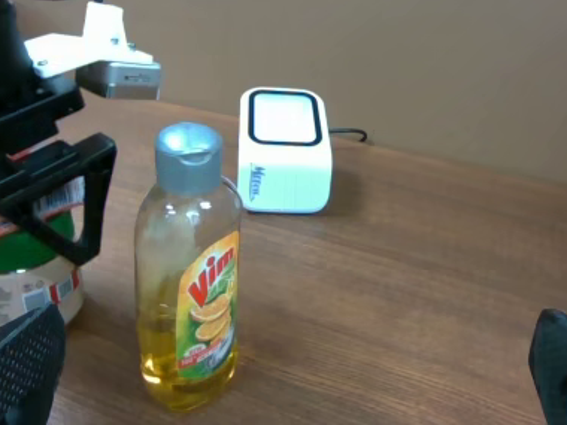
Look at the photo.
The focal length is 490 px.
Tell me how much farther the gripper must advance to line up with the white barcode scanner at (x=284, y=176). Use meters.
0.334 m or so.
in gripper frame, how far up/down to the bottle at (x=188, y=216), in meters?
The gripper should go 0.050 m down.
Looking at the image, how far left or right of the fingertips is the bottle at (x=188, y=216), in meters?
Probably 0.052 m left.
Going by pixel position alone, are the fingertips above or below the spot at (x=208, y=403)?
In the photo, the fingertips are above the spot at (x=208, y=403).
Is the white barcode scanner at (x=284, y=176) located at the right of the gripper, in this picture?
nope
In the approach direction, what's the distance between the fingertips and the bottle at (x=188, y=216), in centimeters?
Approx. 12.4 cm.
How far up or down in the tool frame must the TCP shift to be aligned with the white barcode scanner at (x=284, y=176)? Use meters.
It's 0.136 m down.
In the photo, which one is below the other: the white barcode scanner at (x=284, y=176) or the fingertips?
In the photo, the fingertips are below the white barcode scanner at (x=284, y=176).
